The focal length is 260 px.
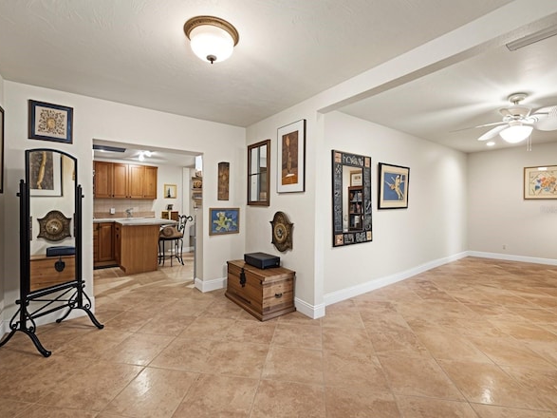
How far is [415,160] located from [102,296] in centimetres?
533

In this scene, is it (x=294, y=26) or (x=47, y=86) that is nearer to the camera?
(x=294, y=26)

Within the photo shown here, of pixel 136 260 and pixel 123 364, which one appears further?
pixel 136 260

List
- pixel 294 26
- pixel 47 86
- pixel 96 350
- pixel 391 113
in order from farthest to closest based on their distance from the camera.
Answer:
pixel 391 113, pixel 47 86, pixel 96 350, pixel 294 26

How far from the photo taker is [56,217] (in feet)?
8.36

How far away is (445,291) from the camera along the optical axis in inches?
154

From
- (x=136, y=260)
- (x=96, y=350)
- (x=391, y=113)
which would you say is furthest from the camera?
(x=136, y=260)

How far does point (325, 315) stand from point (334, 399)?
1.31m

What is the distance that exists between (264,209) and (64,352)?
2.50m

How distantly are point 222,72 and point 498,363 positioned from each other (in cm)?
335

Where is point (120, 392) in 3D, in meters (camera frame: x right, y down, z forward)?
(-1.05, 1.22, 1.73)

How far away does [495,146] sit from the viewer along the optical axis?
5780mm

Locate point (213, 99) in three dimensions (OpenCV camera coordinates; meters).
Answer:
(-0.74, -1.23, 2.95)

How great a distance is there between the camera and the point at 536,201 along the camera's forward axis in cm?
568

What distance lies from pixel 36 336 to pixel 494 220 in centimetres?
823

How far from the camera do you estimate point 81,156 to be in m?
2.85

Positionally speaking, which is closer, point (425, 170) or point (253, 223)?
point (253, 223)

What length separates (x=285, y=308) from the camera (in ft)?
9.98

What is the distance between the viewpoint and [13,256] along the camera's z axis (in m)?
2.53

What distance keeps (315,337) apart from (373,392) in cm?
78

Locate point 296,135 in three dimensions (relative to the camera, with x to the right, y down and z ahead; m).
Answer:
(0.21, -0.87, 3.12)

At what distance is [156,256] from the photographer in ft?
16.5

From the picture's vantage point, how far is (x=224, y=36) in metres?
1.72
